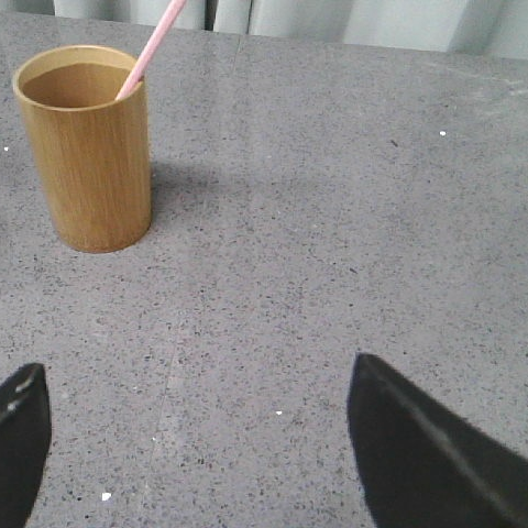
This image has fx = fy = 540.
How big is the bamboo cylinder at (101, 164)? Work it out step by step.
Physical span ≈ 14.6 cm
Endpoints: (67, 46), (126, 246)
Apparent span = sqrt((126 - 67)^2 + (246 - 46)^2) = 209 px
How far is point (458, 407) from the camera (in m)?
0.34
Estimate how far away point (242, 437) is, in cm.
32.3
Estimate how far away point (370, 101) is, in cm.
56.4
